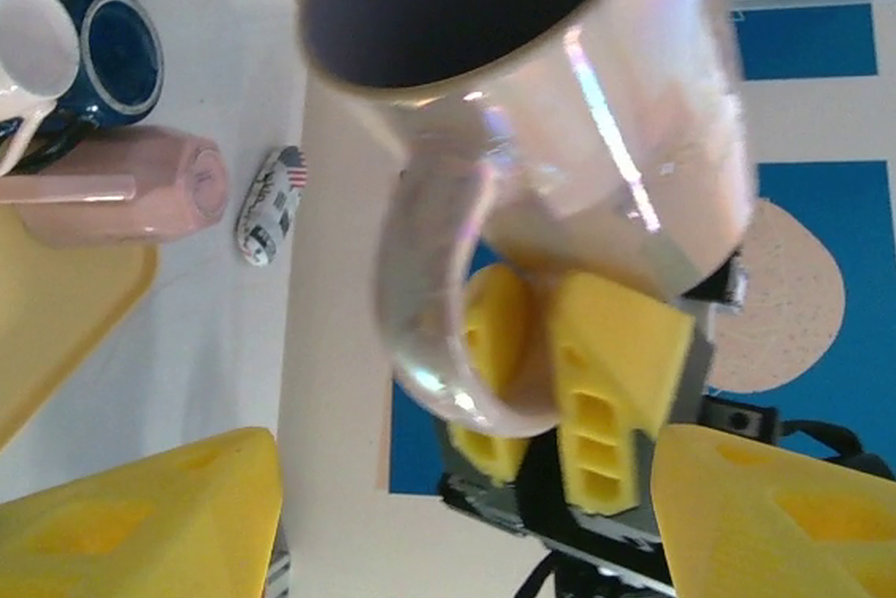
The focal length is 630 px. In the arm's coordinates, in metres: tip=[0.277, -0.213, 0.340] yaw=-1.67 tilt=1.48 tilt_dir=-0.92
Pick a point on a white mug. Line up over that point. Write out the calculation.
White mug: at (13, 38)
Where the gripper would land: left of the picture
Gap right in the picture ≈ 0.107 m
Gap up in the picture ≈ 0.166 m
Picture right, in the arm's axes = (cos(yaw), sin(yaw)) = (cos(-1.67), sin(-1.67)) = (-0.099, -0.995)
Picture up, in the arm's axes = (-sin(yaw), cos(yaw)) = (0.995, -0.099)
Move = gap right * picture right + gap up * picture up = 0.107 * (-0.099, -0.995) + 0.166 * (0.995, -0.099) = (0.155, -0.123) m
Goal = tip + move = (0.277, -0.213) + (0.155, -0.123) = (0.432, -0.336) m
Distance to move = sqrt(0.155^2 + (-0.123)^2) = 0.198 m
Lined up before the move (within 0.02 m)? 0.198 >= 0.02, so no
